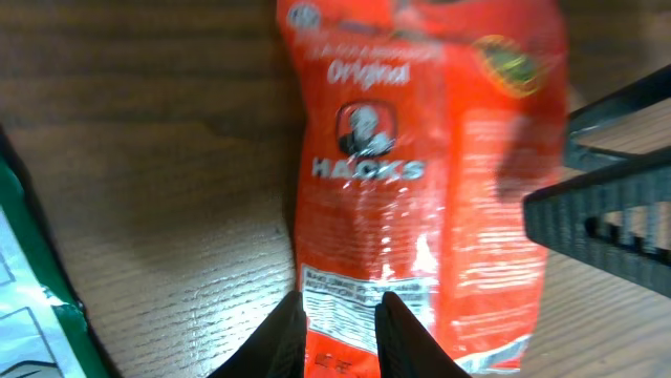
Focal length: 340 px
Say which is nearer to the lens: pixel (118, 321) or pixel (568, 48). Pixel (118, 321).
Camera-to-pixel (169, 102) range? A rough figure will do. Around 11 cm.
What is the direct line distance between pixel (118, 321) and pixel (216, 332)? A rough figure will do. Around 3 cm.
